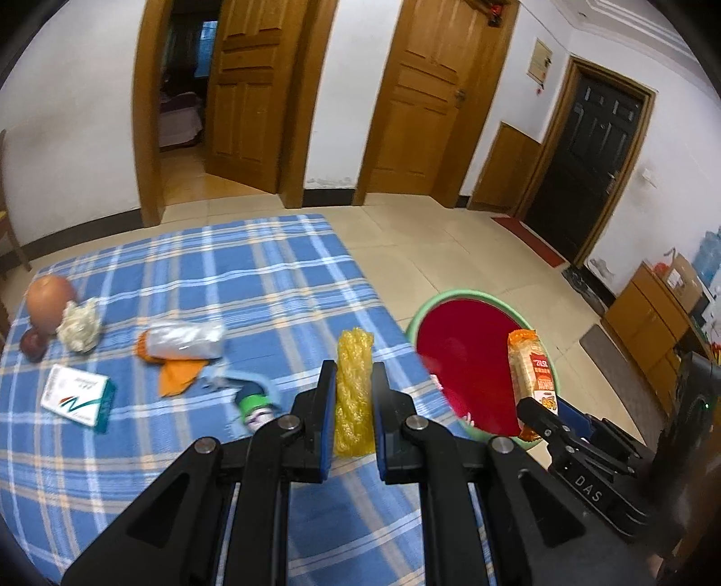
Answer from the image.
the red bin at 469,356 depth (from camera): 47 cm
distance from camera to the blue plaid tablecloth at 253,289: 30 cm
point 355,212 depth (from camera): 174 cm
3D distance between the small green-capped toy at 255,404 and the red bin at 469,356: 40 cm
